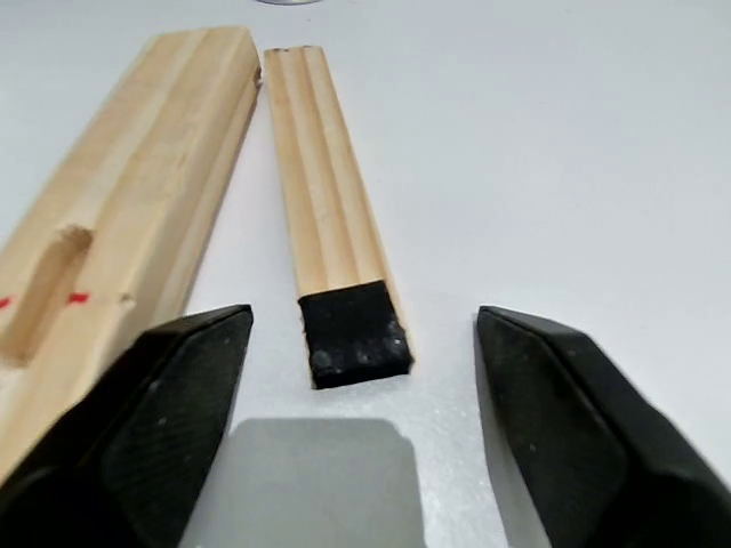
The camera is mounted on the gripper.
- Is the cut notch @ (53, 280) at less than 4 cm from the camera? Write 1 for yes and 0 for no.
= 0
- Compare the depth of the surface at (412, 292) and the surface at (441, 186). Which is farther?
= surface at (441, 186)
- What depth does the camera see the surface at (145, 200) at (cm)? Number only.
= 9.0
